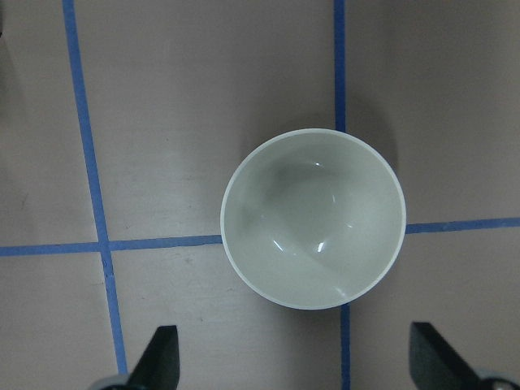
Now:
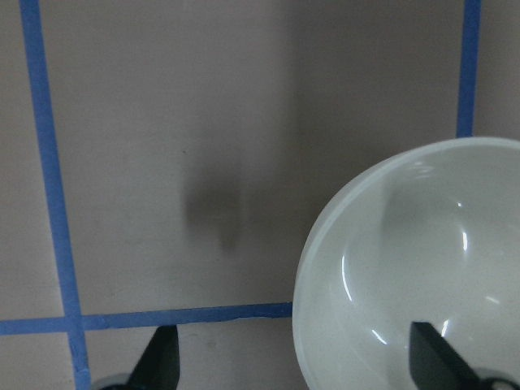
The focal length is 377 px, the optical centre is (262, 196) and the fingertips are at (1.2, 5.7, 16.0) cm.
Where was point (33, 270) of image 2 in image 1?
[79, 212]
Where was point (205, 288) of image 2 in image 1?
[183, 224]
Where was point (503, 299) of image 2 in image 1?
[355, 225]
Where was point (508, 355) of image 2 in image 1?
[354, 255]
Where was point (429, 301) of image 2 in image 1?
[312, 228]
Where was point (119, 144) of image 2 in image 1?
[128, 134]
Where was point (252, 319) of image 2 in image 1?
[213, 244]
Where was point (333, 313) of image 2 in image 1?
[252, 237]
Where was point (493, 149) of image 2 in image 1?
[325, 133]
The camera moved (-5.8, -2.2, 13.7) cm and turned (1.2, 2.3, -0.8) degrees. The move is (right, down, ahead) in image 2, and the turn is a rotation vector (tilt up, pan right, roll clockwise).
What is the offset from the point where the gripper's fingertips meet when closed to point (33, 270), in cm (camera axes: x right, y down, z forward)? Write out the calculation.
In image 1: (79, 212)
Lens distortion: small
Corrected for the turn = (79, 212) rotated by (-1.2, -2.3, 0.8) degrees = (59, 218)
Shift in y = 218 − 270 = -52 px
Pixels from centre = 218 − 196 = 22 px
Depth = (focal length × move down − pixels from centre × move ahead) ÷ shift = (377 × (-2.2) − 22 × 13.7) ÷ (-52) = (-829.4 − 301.4) ÷ (-52) = -1130.8 ÷ (-52) = 21.7 cm
Right of the camera = (x − centre x) × depth ÷ focal length = (33 − 262) × 21.7 ÷ 377 = -13.2 cm
Down from the camera = (y − centre y) × depth ÷ focal length = (270 − 196) × 21.7 ÷ 377 = 4.3 cm
Offset = (right, down, depth) − fingertips = (-13.2, 4.3, 21.7) − (1.2, 5.7, 16.0) = (-14.4, -1.4, 5.7) cm
Is that point where the fingertips would close? no
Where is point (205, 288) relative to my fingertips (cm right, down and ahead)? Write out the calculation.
In image 1: (183, 224)
Lens distortion: small
Corrected for the turn = (183, 224) rotated by (-1.2, -2.3, 0.8) degrees = (166, 231)
Shift in y = 231 − 288 = -57 px
Pixels from centre = 231 − 196 = 35 px
Depth = (focal length × move down − pixels from centre × move ahead) ÷ shift = (377 × (-2.2) − 35 × 13.7) ÷ (-57) = (-829.4 − 479.5) ÷ (-57) = -1308.9 ÷ (-57) = 23.0 cm
Right of the camera = (x − centre x) × depth ÷ focal length = (205 − 262) × 23.0 ÷ 377 = -3.5 cm
Down from the camera = (y − centre y) × depth ÷ focal length = (288 − 196) × 23.0 ÷ 377 = 5.6 cm
Offset = (right, down, depth) − fingertips = (-3.5, 5.6, 23.0) − (1.2, 5.7, 16.0) = (-4.7, -0.1, 7.0) cm
Is that point where the fingertips would close? no
